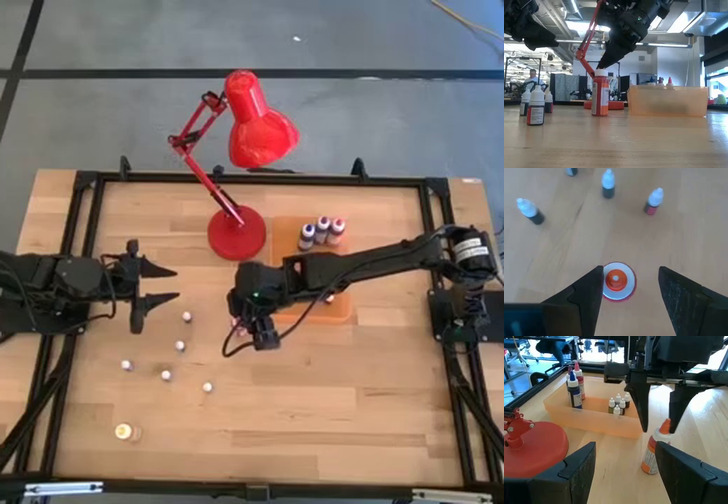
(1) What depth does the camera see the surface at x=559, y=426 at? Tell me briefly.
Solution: Estimated at 34.7 centimeters.
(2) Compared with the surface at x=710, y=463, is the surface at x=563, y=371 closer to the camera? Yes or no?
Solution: No
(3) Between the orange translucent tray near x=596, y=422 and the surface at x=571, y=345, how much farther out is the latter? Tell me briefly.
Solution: Around 175.2 centimeters deeper.
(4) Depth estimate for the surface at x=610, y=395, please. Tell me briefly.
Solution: Maybe 51.1 centimeters.
